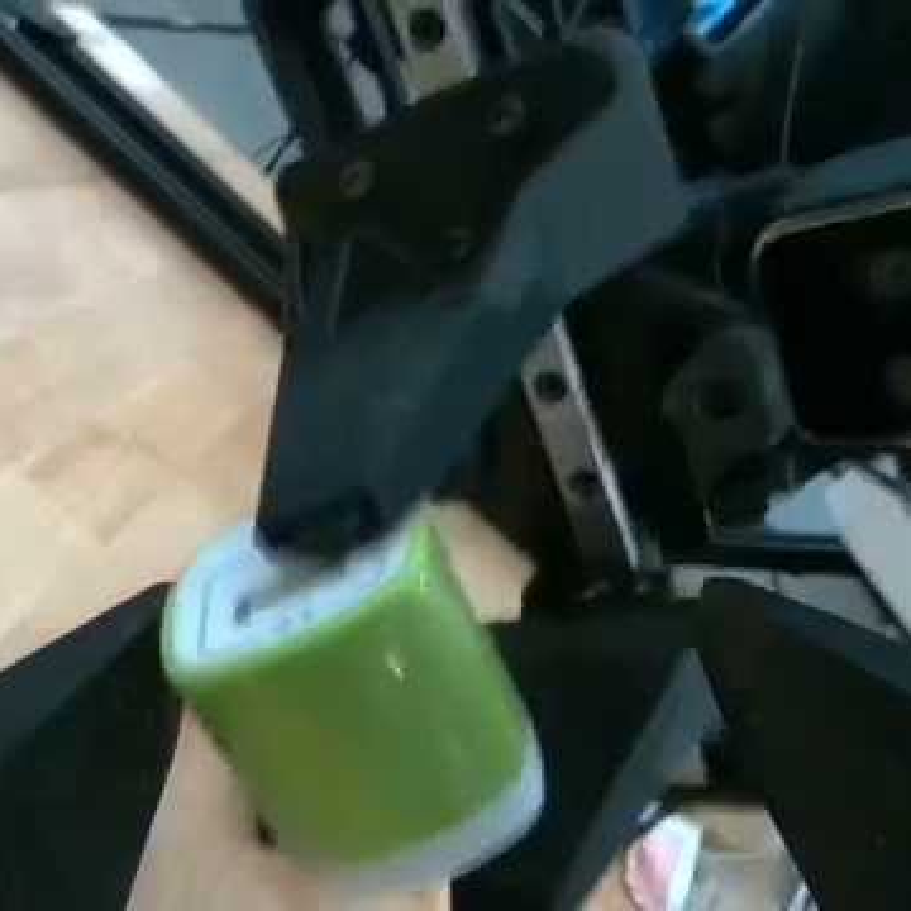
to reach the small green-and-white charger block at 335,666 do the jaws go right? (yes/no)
No.
